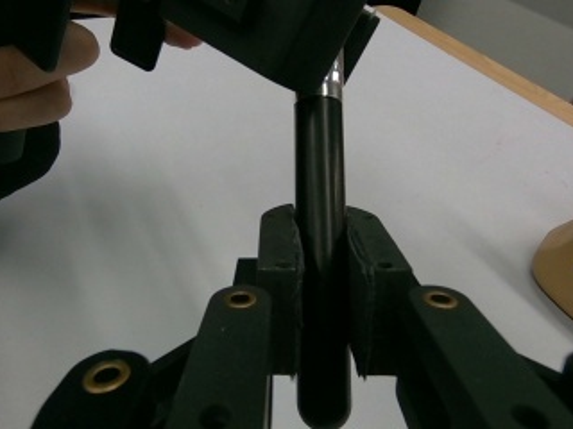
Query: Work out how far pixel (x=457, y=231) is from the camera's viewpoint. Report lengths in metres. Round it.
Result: 0.27
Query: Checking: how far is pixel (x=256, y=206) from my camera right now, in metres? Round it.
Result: 0.26
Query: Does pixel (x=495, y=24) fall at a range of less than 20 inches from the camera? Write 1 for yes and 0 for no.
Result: 0
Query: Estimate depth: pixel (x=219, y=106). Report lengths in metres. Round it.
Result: 0.34
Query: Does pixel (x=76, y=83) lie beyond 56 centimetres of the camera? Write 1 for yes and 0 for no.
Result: 0
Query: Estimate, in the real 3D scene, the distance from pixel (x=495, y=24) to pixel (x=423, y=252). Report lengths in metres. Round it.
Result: 1.45
